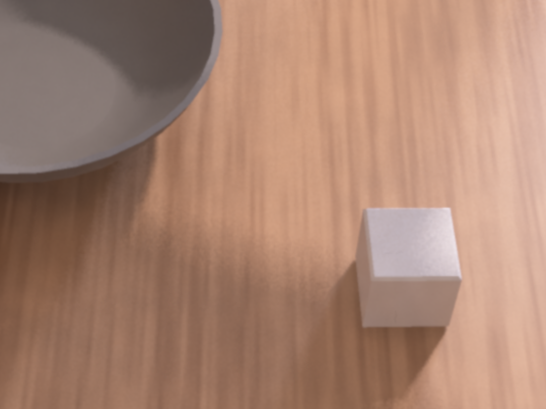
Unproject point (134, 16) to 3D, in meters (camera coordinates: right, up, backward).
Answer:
(-0.058, 0.078, -0.544)

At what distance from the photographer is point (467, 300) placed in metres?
0.480

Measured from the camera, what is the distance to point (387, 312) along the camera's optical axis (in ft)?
1.516

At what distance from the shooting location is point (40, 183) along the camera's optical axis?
0.504 metres

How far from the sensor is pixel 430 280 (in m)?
0.448

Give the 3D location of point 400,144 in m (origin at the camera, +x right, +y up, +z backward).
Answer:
(0.051, 0.024, -0.524)

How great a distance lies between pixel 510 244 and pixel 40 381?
0.182m

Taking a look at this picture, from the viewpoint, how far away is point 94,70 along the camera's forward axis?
536 mm

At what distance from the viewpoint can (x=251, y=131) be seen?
1.722 feet

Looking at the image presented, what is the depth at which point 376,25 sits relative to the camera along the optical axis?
0.565m

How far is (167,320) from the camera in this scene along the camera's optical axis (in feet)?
1.537

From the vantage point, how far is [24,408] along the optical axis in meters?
0.444

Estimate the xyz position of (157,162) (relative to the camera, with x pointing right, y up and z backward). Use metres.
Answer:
(-0.045, 0.016, -0.513)
